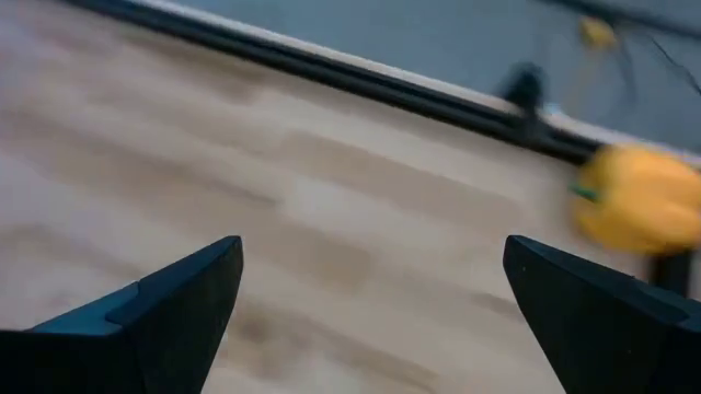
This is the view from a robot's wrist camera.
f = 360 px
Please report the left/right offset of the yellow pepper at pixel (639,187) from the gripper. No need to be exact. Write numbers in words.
right twenty-one centimetres
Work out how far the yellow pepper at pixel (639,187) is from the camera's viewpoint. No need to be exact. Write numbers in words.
twenty-seven centimetres
